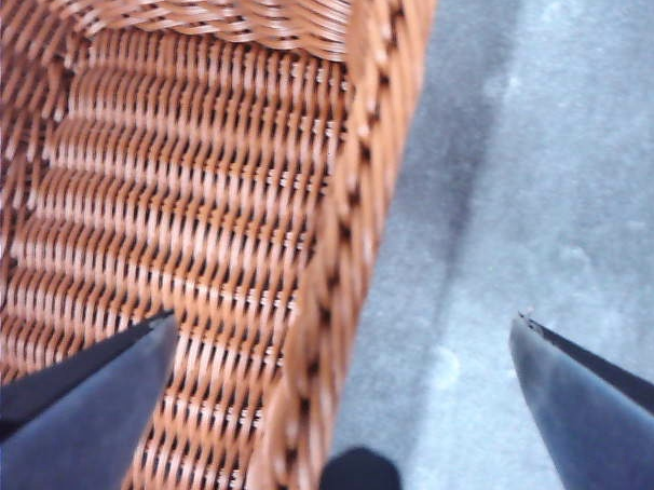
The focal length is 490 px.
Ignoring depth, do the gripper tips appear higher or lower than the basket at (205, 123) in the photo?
Lower.
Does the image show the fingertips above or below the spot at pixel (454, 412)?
Above.
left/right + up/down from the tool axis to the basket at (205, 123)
5.7 centimetres to the left; 4.3 centimetres up.
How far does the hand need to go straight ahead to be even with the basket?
7.5 centimetres.
